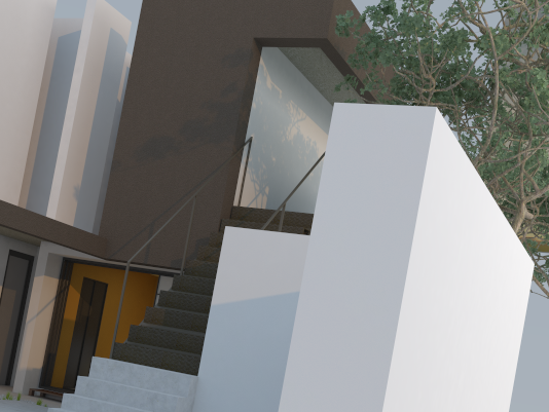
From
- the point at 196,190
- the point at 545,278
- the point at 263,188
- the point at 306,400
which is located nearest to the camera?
the point at 306,400

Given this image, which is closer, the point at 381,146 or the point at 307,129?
the point at 381,146

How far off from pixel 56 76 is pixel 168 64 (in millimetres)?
2892

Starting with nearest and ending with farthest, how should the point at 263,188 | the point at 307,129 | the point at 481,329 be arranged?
the point at 481,329 → the point at 263,188 → the point at 307,129

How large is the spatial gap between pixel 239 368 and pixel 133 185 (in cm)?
418

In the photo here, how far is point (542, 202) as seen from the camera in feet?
50.1

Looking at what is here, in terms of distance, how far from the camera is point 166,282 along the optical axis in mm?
12430

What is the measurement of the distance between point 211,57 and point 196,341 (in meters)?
4.29

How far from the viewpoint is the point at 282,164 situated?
13143 mm

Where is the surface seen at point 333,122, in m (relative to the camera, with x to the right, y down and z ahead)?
(0.27, -0.39, 4.41)

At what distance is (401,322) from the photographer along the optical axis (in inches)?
162

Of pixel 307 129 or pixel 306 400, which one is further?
pixel 307 129

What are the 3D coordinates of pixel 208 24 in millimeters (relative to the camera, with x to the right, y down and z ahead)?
(-874, -2340, 12168)

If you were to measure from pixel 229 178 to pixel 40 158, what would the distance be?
398cm

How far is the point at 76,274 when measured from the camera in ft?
43.9

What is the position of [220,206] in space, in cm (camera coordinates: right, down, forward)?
(-68, 0, 1150)

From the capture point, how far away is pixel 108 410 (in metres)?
8.41

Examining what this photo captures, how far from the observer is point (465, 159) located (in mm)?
4934

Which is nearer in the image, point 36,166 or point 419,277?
point 419,277

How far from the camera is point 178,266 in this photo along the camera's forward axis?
454 inches

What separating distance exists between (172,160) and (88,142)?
208 cm

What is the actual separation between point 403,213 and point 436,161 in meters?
0.34

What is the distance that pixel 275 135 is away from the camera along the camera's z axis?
12.8 m
